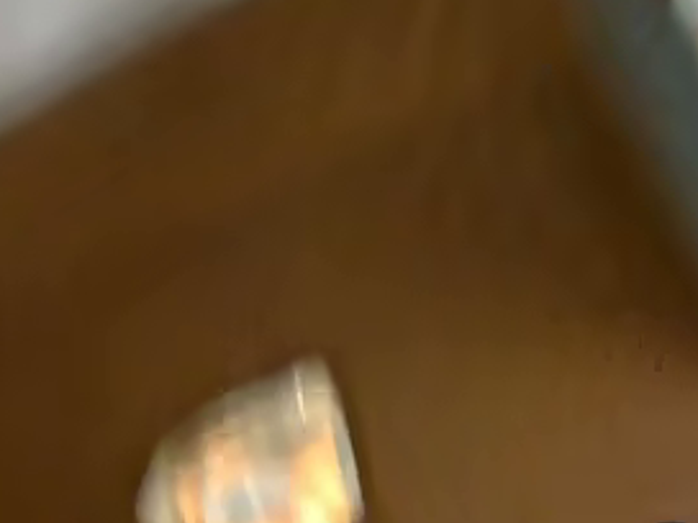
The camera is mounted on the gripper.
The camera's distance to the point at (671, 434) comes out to 0.443 m.
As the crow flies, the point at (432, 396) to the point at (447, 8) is 0.230 m.
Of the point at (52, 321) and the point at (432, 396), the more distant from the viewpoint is the point at (52, 321).
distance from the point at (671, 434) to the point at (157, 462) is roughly 0.292 m
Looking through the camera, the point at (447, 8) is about 0.515 m away.
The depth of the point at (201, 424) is 0.511 m.
